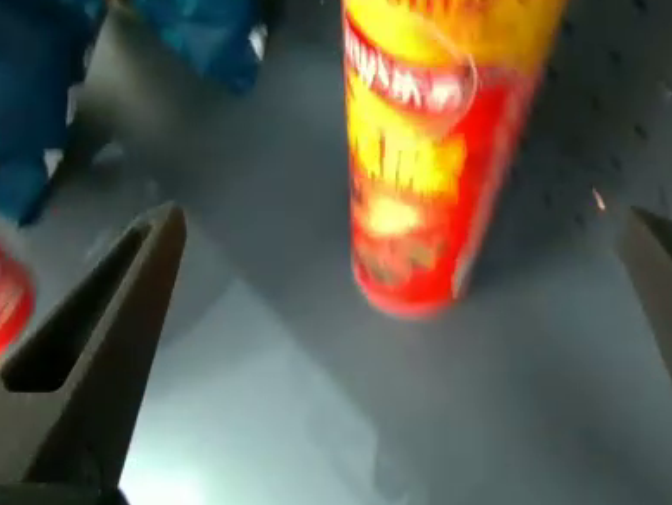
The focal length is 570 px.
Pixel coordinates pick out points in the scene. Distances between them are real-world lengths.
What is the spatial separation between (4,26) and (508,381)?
0.313m

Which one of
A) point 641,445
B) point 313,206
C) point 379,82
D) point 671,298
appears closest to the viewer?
point 671,298

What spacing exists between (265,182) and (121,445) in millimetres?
278

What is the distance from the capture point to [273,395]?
0.292 meters

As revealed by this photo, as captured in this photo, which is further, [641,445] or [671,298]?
[641,445]

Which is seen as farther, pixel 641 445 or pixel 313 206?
pixel 313 206

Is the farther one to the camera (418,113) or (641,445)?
(641,445)

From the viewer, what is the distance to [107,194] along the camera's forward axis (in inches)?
14.05

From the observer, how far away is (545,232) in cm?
32.4

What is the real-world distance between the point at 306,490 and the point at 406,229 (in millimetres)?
135

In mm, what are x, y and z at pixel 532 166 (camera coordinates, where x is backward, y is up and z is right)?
(-311, 48, 111)

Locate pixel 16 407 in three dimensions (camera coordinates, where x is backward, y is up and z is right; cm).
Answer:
(-7.3, -2.0, -4.0)

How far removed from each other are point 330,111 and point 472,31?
10.14 inches

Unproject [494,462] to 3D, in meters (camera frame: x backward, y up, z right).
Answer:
(-0.273, -0.102, 0.078)

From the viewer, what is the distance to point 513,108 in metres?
0.164

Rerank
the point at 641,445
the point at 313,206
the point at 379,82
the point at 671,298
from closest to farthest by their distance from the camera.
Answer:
the point at 671,298 → the point at 379,82 → the point at 641,445 → the point at 313,206

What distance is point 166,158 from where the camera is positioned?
370 mm

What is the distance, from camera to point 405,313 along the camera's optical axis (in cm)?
30.8

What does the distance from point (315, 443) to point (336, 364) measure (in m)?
0.041

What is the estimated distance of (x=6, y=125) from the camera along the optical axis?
0.310 meters

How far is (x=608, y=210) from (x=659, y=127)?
60 mm

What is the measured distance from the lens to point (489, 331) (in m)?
0.307

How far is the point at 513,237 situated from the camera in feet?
1.086
